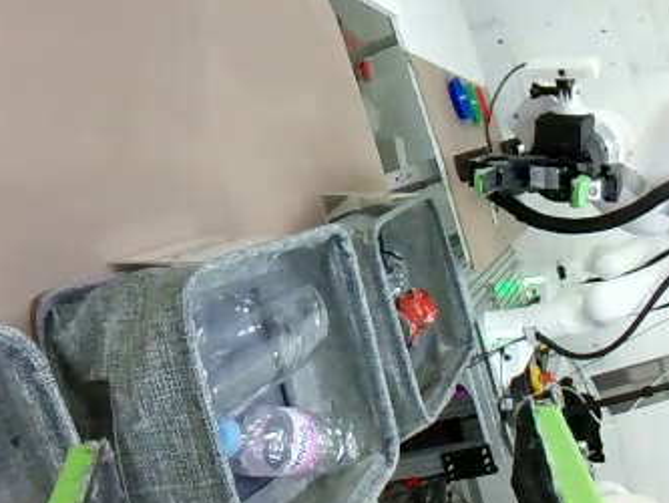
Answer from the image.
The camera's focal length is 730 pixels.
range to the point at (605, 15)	318 cm.
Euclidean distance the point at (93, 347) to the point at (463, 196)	165 cm.
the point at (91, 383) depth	38 cm.
